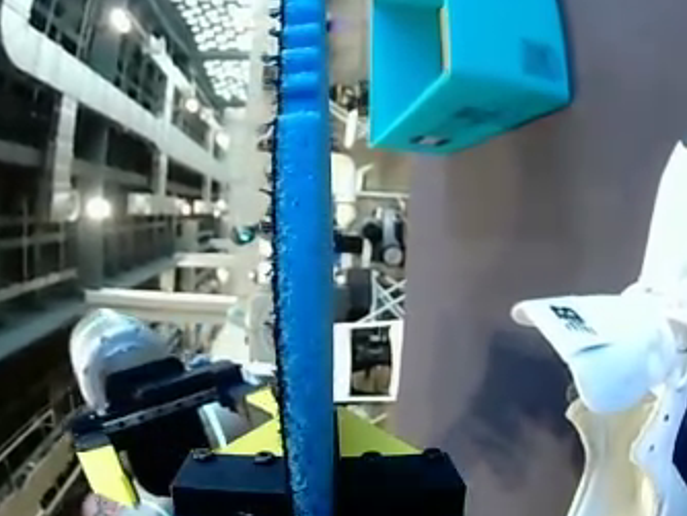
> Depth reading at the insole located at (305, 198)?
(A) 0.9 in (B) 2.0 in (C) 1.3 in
B
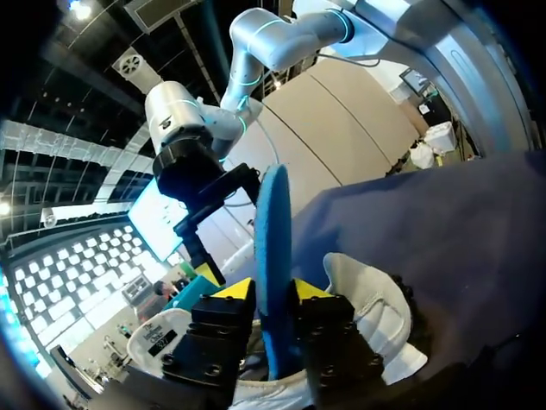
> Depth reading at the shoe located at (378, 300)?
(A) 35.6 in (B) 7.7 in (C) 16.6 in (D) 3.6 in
D
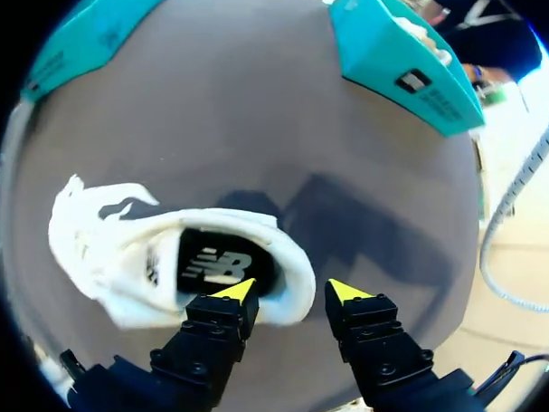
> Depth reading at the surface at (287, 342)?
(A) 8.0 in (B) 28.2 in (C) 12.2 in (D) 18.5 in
A
